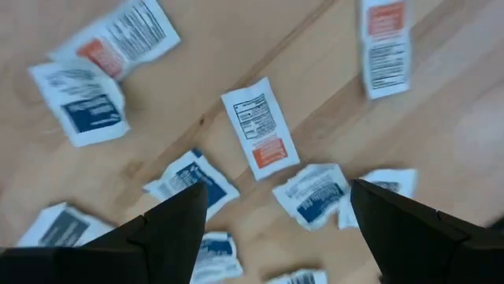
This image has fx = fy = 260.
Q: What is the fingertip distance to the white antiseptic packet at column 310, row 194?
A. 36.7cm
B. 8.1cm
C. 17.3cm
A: B
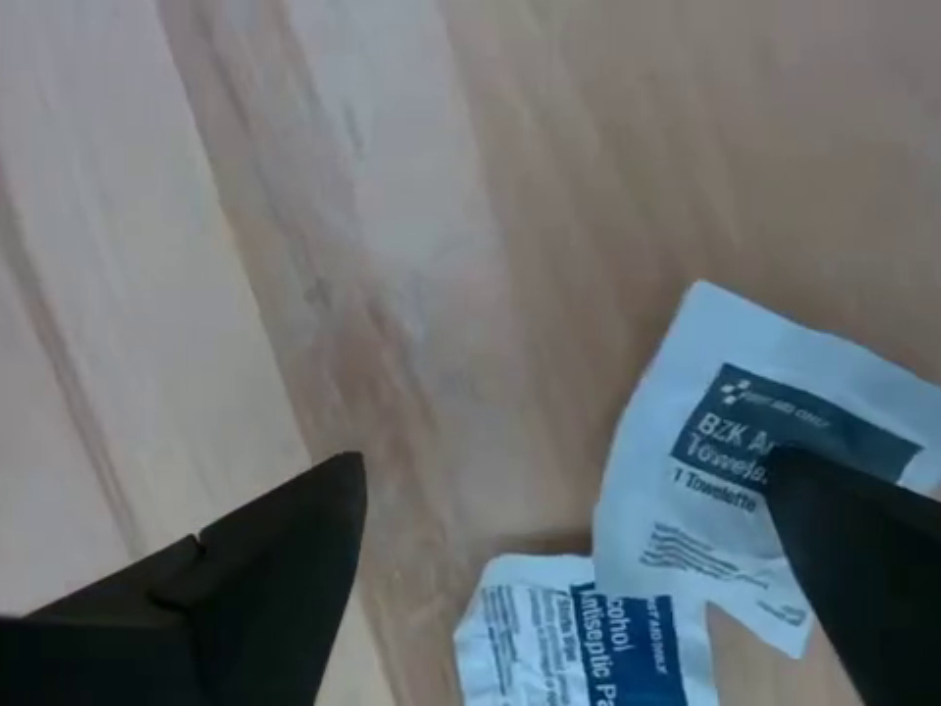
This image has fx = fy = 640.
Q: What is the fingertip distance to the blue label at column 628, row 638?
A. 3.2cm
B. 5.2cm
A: A
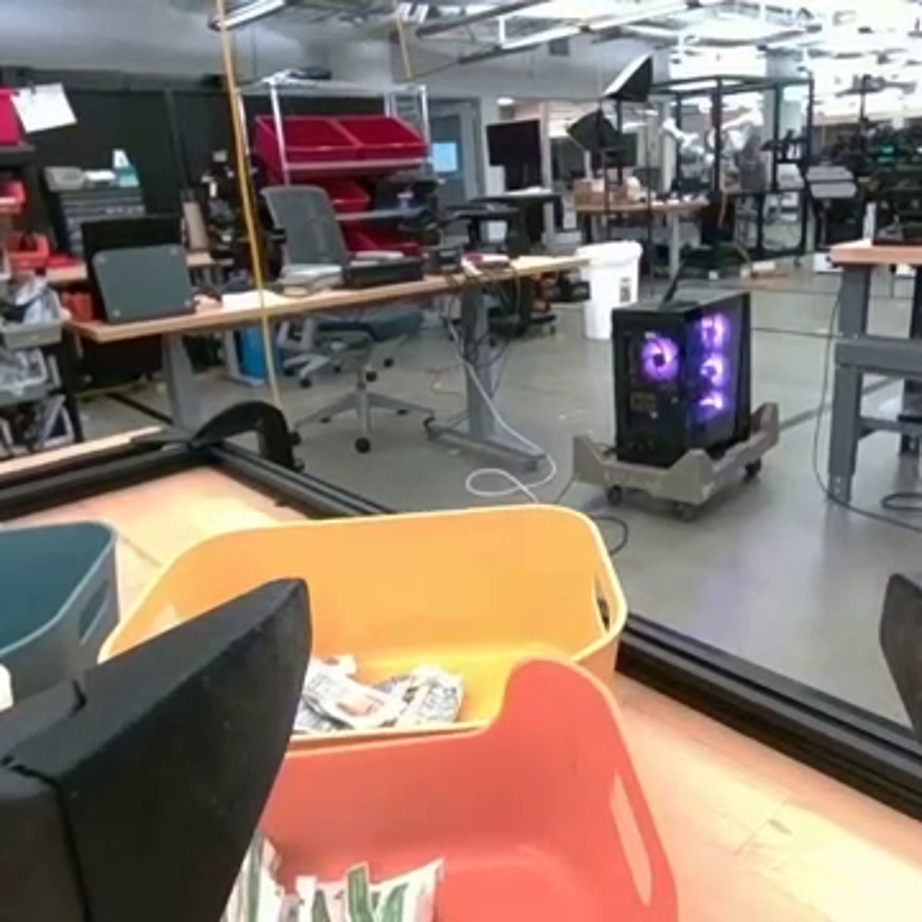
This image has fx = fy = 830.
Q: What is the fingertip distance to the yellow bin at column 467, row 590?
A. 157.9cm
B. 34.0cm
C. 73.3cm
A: B
